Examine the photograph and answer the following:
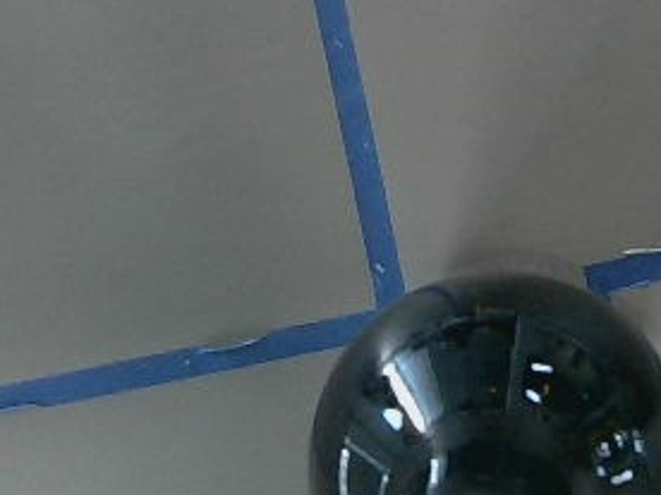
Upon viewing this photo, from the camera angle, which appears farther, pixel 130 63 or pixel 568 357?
pixel 130 63

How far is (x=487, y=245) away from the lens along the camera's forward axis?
355 mm

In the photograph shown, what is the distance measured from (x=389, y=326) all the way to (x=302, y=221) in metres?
0.157

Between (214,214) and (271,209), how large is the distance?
0.019m

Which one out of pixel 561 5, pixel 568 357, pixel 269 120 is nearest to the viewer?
pixel 568 357

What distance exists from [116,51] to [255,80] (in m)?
0.048

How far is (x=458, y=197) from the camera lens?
35.6 cm

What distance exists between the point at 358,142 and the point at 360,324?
5.9 cm

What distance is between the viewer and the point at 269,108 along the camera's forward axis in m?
0.368

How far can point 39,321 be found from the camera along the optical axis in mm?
389

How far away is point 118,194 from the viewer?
38.1 centimetres

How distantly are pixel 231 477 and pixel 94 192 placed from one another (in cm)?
10.5

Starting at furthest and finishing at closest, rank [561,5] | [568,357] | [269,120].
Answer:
1. [269,120]
2. [561,5]
3. [568,357]

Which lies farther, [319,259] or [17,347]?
[17,347]

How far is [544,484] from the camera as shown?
0.164 m

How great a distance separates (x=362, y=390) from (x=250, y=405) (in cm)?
17.4

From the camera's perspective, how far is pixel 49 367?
389mm

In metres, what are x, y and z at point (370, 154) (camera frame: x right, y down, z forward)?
(0.013, -0.030, 0.362)

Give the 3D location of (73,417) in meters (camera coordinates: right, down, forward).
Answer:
(-0.085, 0.057, 0.389)

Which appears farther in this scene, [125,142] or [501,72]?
[125,142]

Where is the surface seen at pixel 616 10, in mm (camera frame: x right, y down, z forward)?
(91, -76, 342)

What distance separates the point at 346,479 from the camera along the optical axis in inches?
7.99

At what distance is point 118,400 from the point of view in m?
0.385
